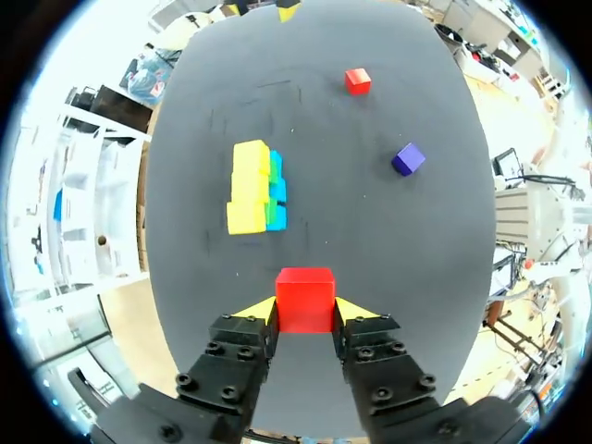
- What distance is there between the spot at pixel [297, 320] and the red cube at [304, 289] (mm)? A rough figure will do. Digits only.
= 21
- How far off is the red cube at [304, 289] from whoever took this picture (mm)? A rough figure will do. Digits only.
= 106
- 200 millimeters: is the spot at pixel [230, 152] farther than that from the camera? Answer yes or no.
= yes
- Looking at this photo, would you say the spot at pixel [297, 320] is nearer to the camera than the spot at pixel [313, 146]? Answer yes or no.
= yes
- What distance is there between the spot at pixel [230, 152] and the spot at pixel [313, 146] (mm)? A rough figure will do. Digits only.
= 131
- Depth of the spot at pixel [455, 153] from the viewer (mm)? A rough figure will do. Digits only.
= 224
